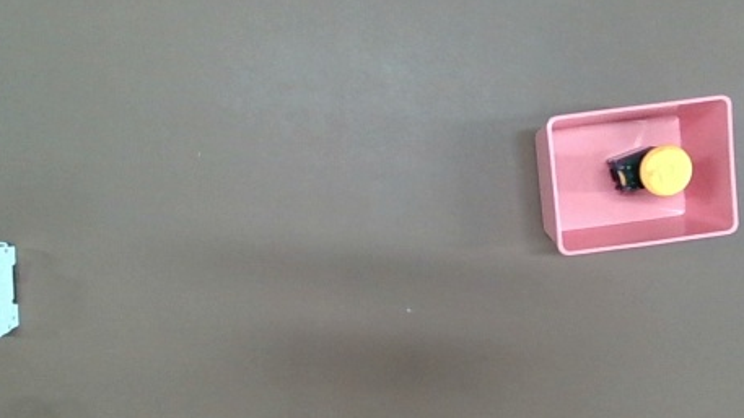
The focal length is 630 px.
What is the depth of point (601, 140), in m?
0.552
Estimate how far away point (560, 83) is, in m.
0.547
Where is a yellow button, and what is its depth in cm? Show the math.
Pixel: (666, 168)
Opposite edges: (640, 170), (692, 170)
Apparent size = 692 − 640 = 52 px
True size ≈ 4.0 cm
Distance from the camera = focal length × true size / apparent size = 630 × 4.0 / 52 = 48.5 cm
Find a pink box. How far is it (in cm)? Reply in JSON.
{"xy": [590, 217], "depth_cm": 56.0}
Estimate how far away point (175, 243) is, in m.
0.557
